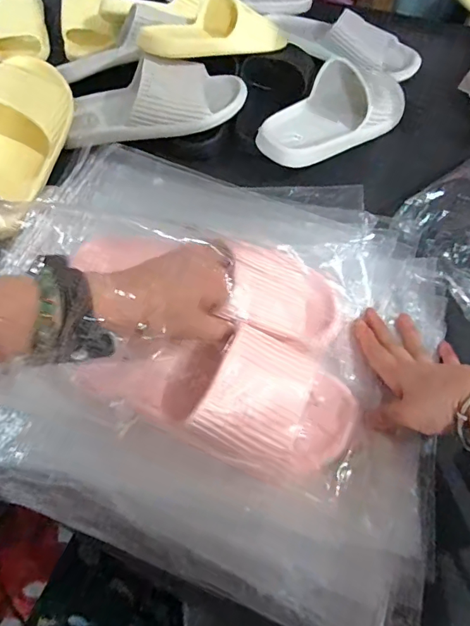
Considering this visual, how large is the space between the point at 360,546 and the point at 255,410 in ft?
0.412

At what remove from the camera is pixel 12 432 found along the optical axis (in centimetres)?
39.4

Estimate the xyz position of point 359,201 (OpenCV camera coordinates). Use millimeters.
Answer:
(143, -128, 499)

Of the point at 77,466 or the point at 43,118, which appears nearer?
the point at 77,466

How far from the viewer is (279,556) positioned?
1.172 ft

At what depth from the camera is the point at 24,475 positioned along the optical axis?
0.381 meters

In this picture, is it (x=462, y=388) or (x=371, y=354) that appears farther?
(x=371, y=354)

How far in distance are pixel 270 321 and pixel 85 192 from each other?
285 mm

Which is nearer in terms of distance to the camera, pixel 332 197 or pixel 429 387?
pixel 429 387

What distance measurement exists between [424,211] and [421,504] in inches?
12.10

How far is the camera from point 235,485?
36.2 centimetres

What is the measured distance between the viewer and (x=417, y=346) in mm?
444

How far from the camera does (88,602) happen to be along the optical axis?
0.493 metres

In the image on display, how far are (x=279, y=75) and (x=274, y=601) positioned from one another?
648 mm

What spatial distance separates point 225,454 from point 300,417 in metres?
0.066

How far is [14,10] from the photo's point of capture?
756mm

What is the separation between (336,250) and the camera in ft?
1.611

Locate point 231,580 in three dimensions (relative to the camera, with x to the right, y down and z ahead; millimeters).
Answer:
(-2, 203, 359)

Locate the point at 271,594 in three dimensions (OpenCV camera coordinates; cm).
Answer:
(2.8, 20.9, 35.3)

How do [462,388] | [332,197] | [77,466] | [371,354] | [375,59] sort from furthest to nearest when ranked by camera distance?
1. [375,59]
2. [332,197]
3. [371,354]
4. [77,466]
5. [462,388]

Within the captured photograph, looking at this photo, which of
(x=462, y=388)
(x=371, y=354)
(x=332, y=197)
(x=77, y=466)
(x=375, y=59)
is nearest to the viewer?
(x=462, y=388)

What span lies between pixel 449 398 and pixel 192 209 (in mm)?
332

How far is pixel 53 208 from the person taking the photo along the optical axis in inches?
20.16
